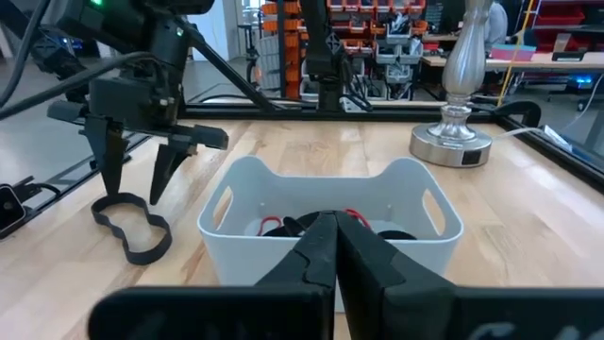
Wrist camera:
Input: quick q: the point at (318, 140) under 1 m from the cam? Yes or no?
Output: yes
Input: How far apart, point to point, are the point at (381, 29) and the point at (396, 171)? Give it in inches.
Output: 66.3
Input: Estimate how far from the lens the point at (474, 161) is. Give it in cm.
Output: 44.0
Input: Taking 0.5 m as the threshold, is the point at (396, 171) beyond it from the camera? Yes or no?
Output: no
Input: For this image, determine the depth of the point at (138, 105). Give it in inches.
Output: 11.3
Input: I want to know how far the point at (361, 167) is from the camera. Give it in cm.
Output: 45.1
